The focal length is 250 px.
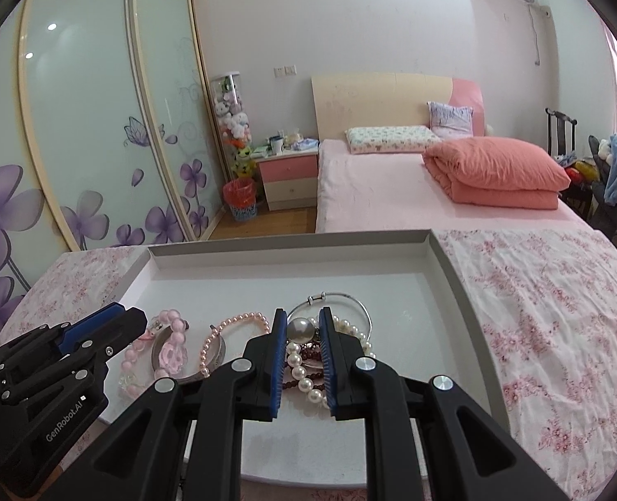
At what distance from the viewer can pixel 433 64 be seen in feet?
4.92

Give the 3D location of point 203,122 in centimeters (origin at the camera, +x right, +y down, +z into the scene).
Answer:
(-85.2, -104.7, 175.1)

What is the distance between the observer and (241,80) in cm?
171.8

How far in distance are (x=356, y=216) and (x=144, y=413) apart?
944 mm

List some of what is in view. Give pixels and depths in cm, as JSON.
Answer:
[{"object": "large grey pearl", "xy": [301, 329], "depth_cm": 11.7}]

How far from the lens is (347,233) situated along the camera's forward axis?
9.60 inches

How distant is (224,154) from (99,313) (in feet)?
7.52

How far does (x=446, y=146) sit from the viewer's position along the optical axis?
99.6cm

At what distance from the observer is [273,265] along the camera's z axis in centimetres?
26.0

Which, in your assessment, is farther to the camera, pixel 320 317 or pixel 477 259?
pixel 477 259

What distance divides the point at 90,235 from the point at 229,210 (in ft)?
4.62

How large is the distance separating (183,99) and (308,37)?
1094 millimetres

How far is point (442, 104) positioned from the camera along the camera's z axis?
1571mm

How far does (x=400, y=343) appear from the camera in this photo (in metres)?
0.17

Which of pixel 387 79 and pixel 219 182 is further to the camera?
pixel 219 182

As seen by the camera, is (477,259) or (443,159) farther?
(443,159)

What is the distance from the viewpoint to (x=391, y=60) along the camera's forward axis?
5.069 ft

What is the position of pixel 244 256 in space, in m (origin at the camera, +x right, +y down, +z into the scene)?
(-0.067, 0.007, 0.263)
